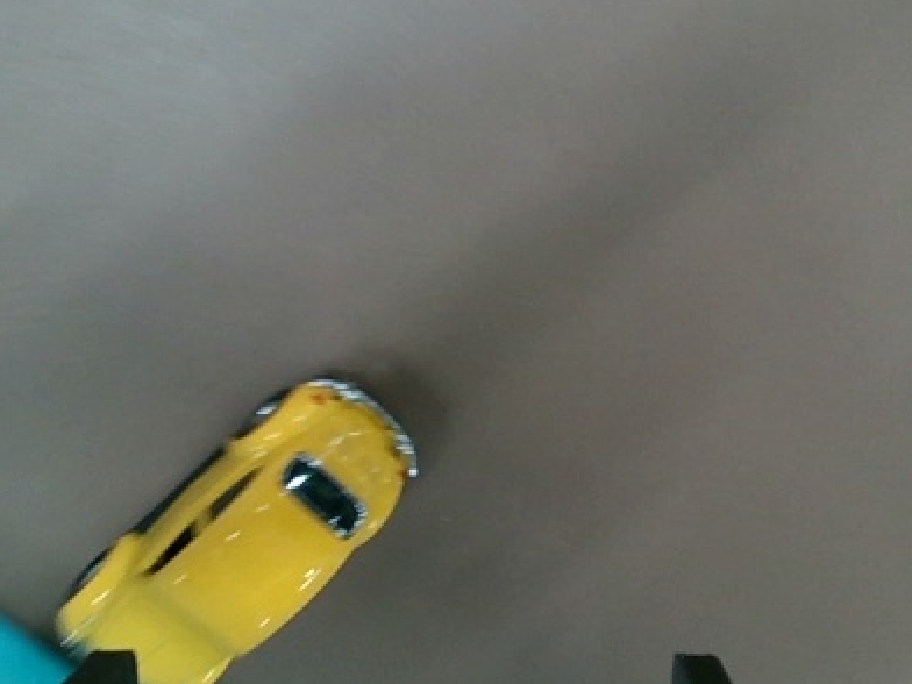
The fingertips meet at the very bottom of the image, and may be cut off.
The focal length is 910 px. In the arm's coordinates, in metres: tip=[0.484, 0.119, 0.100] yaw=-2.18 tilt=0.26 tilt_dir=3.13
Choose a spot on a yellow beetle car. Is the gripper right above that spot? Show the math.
Yellow beetle car: at (233, 554)
Where the gripper would land: (381, 471)
Gap right in the picture ≈ -0.040 m
Gap up in the picture ≈ -0.017 m
Picture right, in the arm's axes = (cos(yaw), sin(yaw)) = (cos(-2.18), sin(-2.18)) = (-0.572, -0.820)
Picture up, in the arm's axes = (-sin(yaw), cos(yaw)) = (0.820, -0.572)
Move = gap right × picture right + gap up × picture up = -0.040 × (-0.572, -0.820) + (-0.017) × (0.820, -0.572) = (0.009, 0.043) m
Goal = tip + move = (0.484, 0.119) + (0.009, 0.043) = (0.493, 0.162) m
Distance to move = √(0.009² + 0.043²) = 0.044 m
Lined up (within 0.02 m)? 0.044 ≥ 0.02, so no
